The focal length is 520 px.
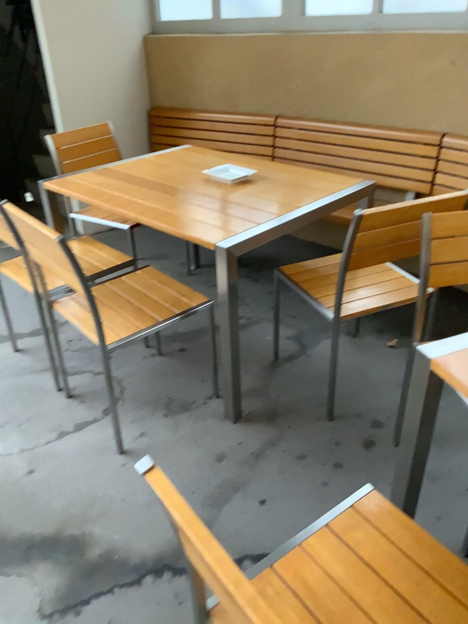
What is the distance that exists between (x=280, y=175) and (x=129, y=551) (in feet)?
5.26

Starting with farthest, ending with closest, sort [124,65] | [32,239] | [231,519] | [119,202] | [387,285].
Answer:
[124,65], [119,202], [387,285], [32,239], [231,519]

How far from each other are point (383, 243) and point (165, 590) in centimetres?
121

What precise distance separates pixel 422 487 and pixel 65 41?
10.2 ft

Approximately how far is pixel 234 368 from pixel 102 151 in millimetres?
1608

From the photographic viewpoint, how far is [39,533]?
1581 millimetres

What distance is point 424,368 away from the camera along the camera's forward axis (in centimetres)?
163

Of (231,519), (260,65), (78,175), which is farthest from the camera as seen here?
(260,65)

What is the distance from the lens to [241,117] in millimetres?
3459

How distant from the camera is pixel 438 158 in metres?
2.66

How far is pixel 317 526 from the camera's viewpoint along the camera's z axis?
1.09 meters

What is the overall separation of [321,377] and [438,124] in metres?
1.48

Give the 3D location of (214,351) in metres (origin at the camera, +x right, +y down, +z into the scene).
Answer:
(-0.08, 0.20, 2.28)

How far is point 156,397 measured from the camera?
2119 mm

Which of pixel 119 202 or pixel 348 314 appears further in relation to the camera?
pixel 119 202

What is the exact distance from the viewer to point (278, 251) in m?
3.30

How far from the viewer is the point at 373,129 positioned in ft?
9.51

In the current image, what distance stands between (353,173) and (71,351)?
1.83 metres

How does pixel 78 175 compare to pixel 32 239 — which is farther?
pixel 78 175

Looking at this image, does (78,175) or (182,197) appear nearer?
(182,197)

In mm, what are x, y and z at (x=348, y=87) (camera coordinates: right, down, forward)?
(661, -1243, 2957)

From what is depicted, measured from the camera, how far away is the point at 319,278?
213 cm

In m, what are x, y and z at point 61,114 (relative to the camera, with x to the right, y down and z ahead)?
(-1.10, -1.22, 3.30)
